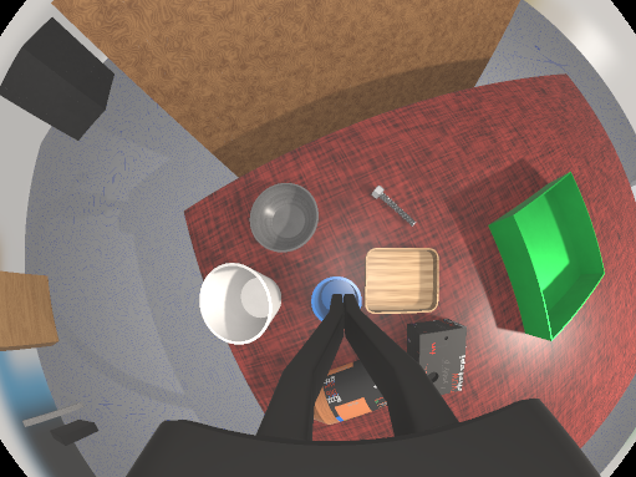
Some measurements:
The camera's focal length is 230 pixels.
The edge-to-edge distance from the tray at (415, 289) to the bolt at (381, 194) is 2.9 centimetres.
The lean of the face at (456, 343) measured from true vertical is 90 deg.
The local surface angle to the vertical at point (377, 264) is 90 deg.
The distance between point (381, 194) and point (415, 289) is 13.0 centimetres.
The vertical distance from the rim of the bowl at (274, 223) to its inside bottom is 2.8 centimetres.
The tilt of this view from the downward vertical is 11 deg.
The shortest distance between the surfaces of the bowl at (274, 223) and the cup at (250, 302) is 3.1 centimetres.
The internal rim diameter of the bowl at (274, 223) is 8.4 centimetres.
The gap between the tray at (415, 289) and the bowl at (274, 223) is 6.8 centimetres.
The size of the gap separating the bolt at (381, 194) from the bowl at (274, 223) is 7.5 centimetres.
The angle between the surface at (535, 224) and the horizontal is 0 deg.
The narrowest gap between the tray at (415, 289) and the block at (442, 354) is 1.6 centimetres.
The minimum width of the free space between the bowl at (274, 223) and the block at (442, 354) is 16.4 centimetres.
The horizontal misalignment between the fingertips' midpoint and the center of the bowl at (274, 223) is 11.9 centimetres.
